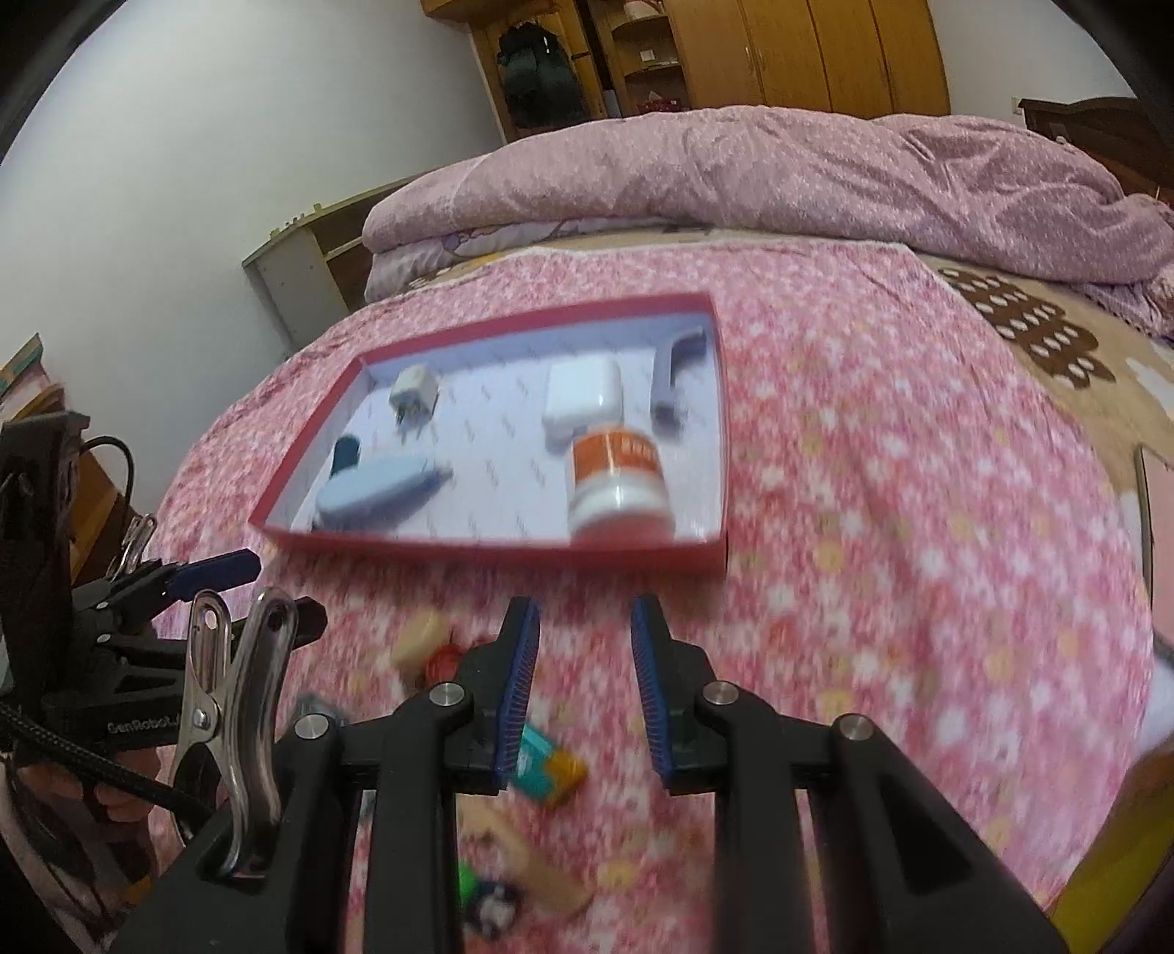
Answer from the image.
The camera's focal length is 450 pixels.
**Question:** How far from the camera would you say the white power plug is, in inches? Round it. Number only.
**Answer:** 11

